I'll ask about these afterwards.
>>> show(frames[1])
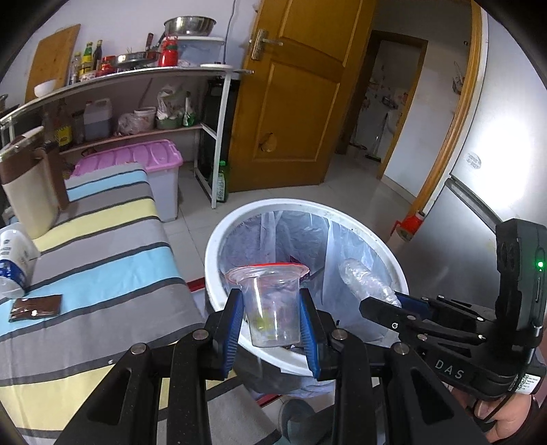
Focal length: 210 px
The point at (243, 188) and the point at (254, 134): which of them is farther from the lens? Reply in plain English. The point at (243, 188) is further.
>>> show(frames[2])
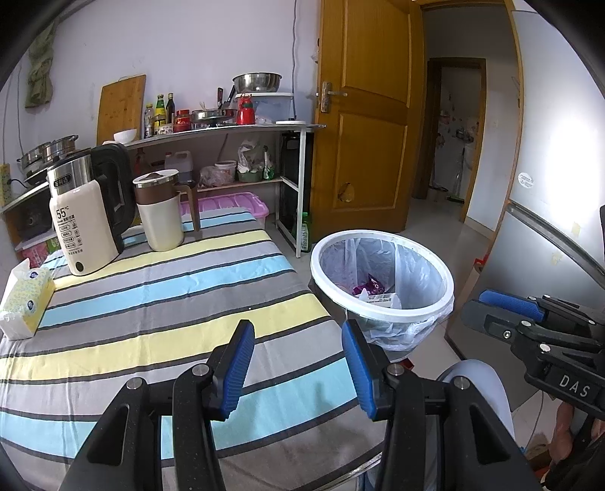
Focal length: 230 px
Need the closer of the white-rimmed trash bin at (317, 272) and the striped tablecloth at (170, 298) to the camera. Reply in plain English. I'd say the striped tablecloth.
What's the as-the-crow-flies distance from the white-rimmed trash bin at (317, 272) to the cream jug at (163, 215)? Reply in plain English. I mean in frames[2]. About 27.3 cm.
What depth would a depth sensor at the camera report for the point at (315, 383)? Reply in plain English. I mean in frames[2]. It's about 19.3 cm away.
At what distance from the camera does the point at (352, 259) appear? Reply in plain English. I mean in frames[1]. Its depth is about 18.9 cm.
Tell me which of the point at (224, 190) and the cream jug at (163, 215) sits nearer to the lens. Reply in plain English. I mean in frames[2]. The cream jug at (163, 215) is closer to the camera.
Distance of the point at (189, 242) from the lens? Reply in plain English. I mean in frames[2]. Close to 40.5 cm.
